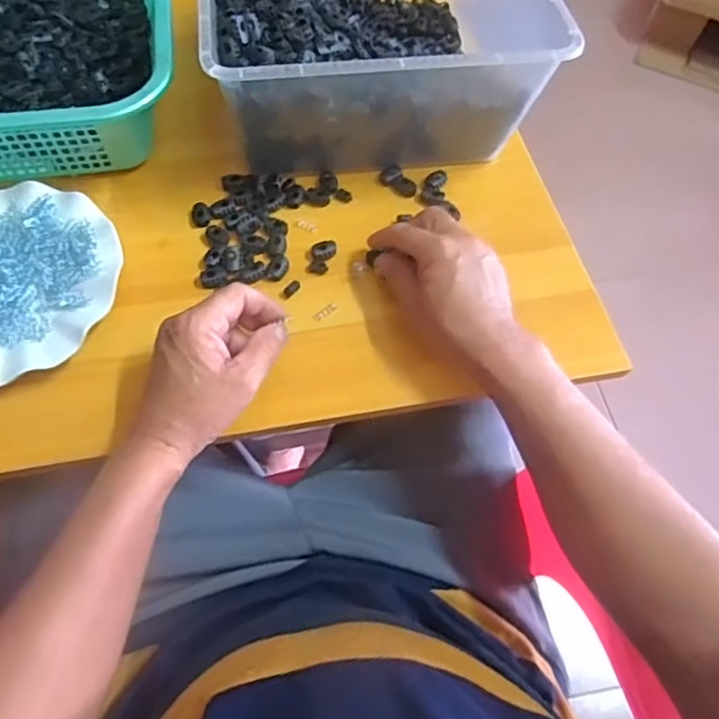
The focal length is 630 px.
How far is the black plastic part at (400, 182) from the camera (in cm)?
59.3
